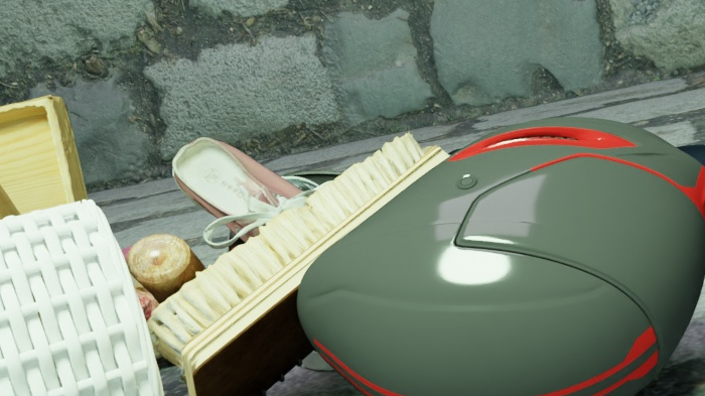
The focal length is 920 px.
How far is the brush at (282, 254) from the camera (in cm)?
70.1
